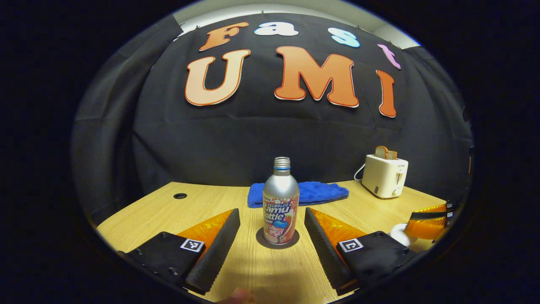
<question>Is the dark round coaster at pixel (x=278, y=246) nearer to the point the photo was taken from than the spot at pixel (x=352, y=95)?</question>
<answer>Yes.</answer>
<question>distance from camera to the spot at pixel (x=281, y=167) in meters? Answer in a sentence.</question>
<answer>The camera is separated from the spot at pixel (x=281, y=167) by 0.192 m.</answer>
<question>Between the dark round coaster at pixel (x=278, y=246) and the spot at pixel (x=240, y=248), how far is it in meters? Answer in a sentence.</question>
<answer>Measured in 3D, the distance from the spot at pixel (x=240, y=248) to the dark round coaster at pixel (x=278, y=246) is 0.069 m.</answer>
<question>Please determine how far apart the spot at pixel (x=225, y=122) and the spot at pixel (x=289, y=58) are. (Unit: meters) Answer in a sentence.</question>
<answer>The estimated distance from the spot at pixel (x=289, y=58) to the spot at pixel (x=225, y=122) is 0.393 m.</answer>
<question>Now find how far the spot at pixel (x=265, y=108) is from the spot at pixel (x=247, y=54). (Unit: meters) Answer in a sentence.</question>
<answer>The distance from the spot at pixel (x=247, y=54) to the spot at pixel (x=265, y=108) is 0.304 m.</answer>
<question>Tell me the distance from the viewpoint to the spot at pixel (x=240, y=248). (Unit: meters) Answer in a sentence.</question>
<answer>The scene depth at the spot at pixel (x=240, y=248) is 0.187 m.</answer>
